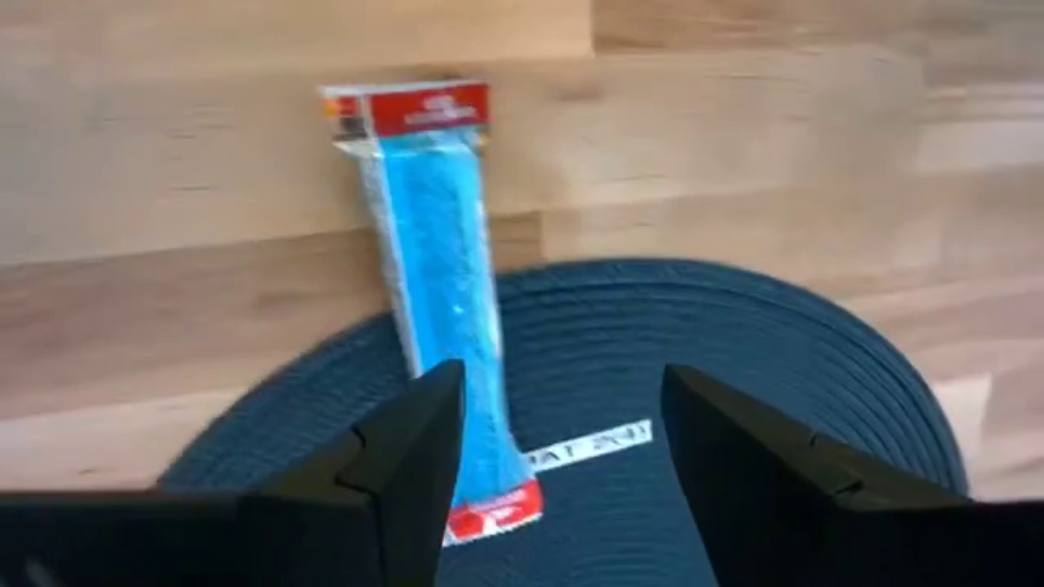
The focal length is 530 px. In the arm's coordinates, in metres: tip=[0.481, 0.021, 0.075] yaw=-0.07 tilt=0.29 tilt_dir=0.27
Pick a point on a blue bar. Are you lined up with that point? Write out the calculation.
Blue bar: at (437, 278)
Going straight down, the gripper lands at: (504, 310)
Error right in the picture ≈ -0.022 m
Error up in the picture ≈ 0.015 m
Picture right, in the arm's axes = (cos(yaw), sin(yaw)) = (cos(-0.07), sin(-0.07)) = (0.998, -0.070)
Picture up, in the arm's axes = (-sin(yaw), cos(yaw)) = (0.070, 0.998)
Move = error right * picture right + error up * picture up = -0.022 * (0.998, -0.070) + 0.015 * (0.070, 0.998) = (-0.021, 0.017) m
Target = tip + move = (0.481, 0.021) + (-0.021, 0.017) = (0.460, 0.038) m
Length of the move = sqrt((-0.021)^2 + 0.017^2) = 0.027 m
Lined up (within 0.02 m)? 0.027 >= 0.02, so no
